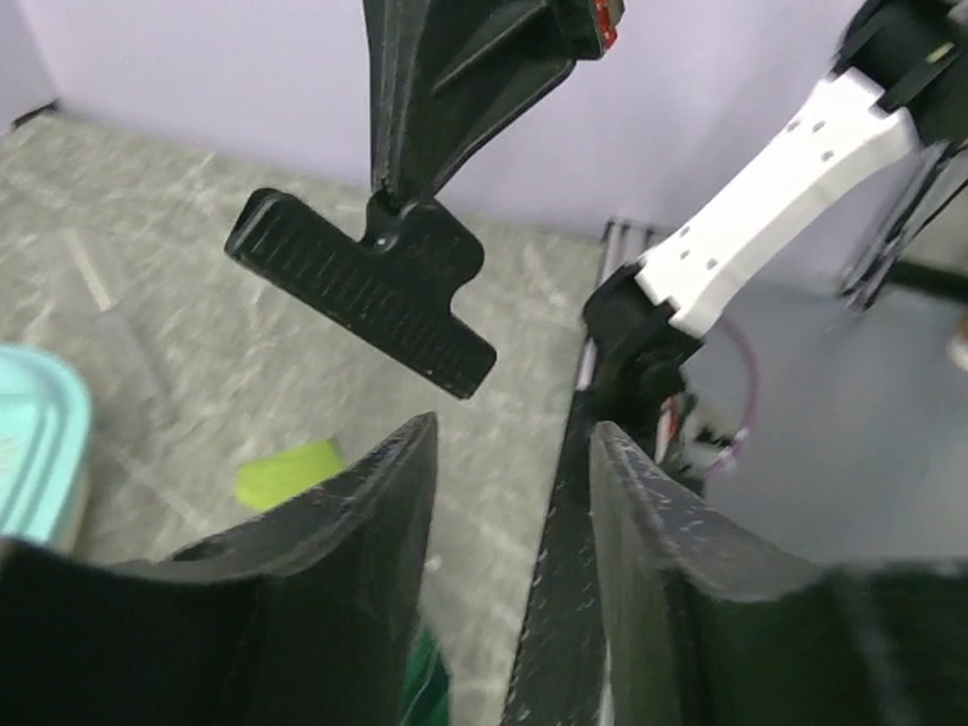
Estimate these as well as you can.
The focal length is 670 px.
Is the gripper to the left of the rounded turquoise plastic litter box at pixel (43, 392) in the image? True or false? False.
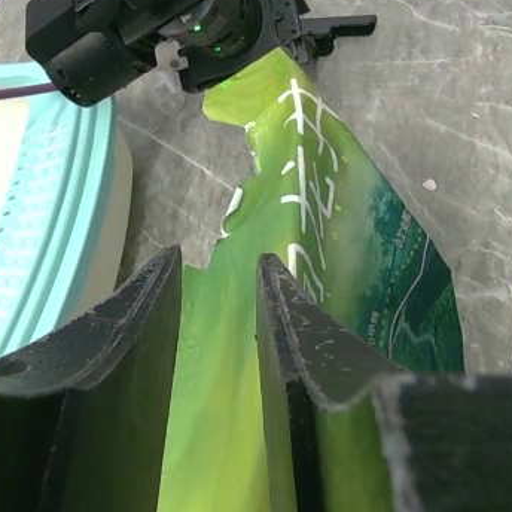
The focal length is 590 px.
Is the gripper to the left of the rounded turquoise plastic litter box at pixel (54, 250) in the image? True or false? False.
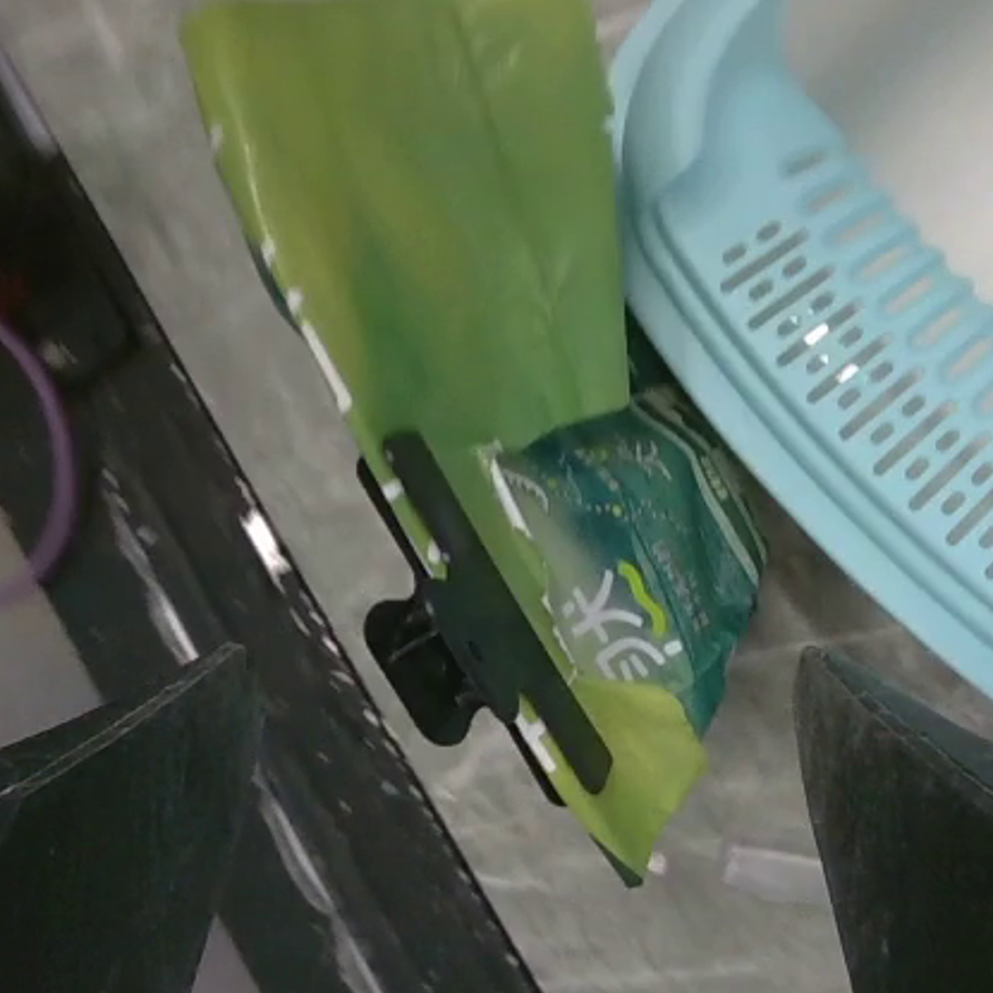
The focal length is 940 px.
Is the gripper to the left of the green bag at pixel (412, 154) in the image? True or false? False.
